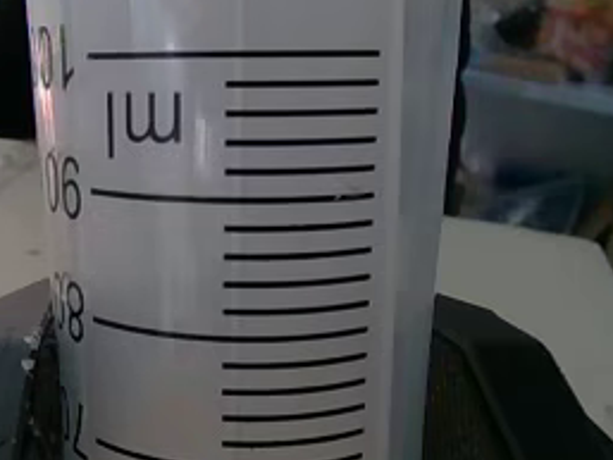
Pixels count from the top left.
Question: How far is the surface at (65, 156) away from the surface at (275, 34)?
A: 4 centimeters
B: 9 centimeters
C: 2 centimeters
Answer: C: 2 centimeters

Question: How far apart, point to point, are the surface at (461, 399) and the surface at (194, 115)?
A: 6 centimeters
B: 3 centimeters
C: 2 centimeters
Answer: B: 3 centimeters

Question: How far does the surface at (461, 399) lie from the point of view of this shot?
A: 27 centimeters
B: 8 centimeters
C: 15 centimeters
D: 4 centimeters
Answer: B: 8 centimeters

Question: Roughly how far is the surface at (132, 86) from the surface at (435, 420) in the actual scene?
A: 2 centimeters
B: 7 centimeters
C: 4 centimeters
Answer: C: 4 centimeters

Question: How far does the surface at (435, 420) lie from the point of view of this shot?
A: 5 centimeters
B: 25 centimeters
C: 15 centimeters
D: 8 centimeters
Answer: D: 8 centimeters

